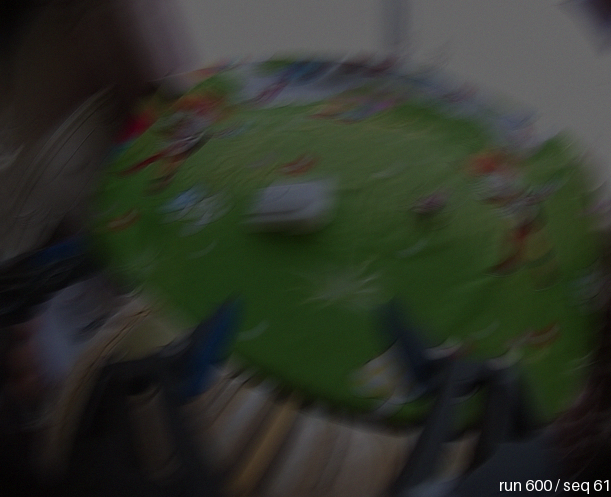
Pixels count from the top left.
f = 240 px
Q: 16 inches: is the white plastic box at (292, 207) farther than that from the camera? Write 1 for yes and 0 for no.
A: 0
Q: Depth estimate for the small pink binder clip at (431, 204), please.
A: roughly 9.4 inches
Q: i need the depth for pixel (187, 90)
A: roughly 15.4 inches
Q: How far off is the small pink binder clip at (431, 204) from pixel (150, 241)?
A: roughly 14.1 inches
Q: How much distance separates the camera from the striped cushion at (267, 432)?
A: roughly 4.5 inches
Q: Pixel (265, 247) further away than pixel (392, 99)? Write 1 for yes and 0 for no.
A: 0
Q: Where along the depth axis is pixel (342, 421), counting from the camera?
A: roughly 5.6 inches
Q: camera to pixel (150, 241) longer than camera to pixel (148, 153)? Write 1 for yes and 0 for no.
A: 0
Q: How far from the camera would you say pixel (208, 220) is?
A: roughly 10.9 inches
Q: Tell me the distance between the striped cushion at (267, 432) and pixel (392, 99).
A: roughly 22.1 inches
